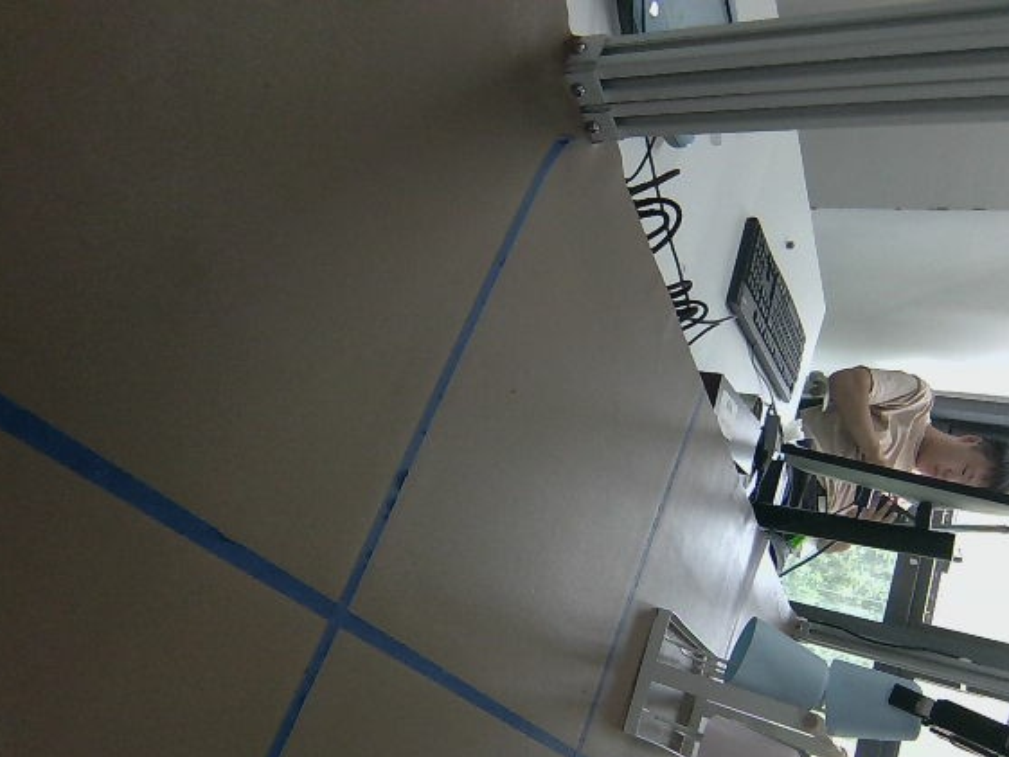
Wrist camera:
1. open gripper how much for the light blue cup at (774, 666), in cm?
Something like 6.2 centimeters.
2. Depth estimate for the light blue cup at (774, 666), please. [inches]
About 31.9 inches from the camera.
